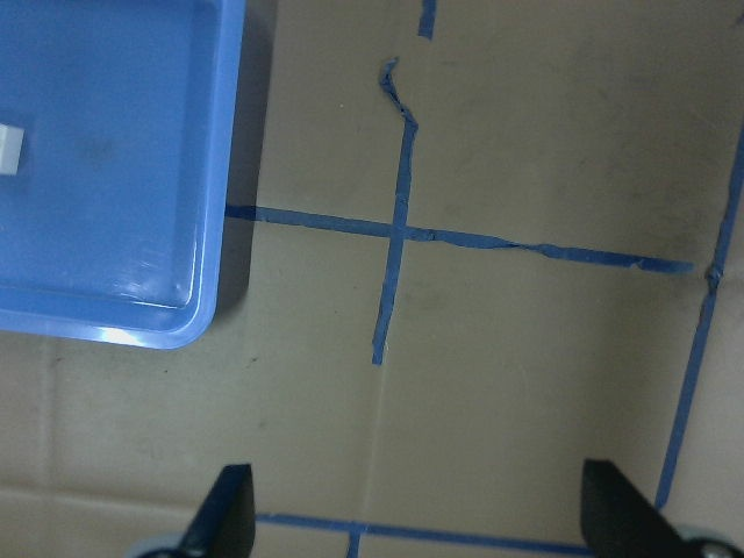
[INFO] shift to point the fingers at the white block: Left by 26.3 centimeters, up by 13.7 centimeters.
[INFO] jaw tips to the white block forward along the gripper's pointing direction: 22.3 centimeters.
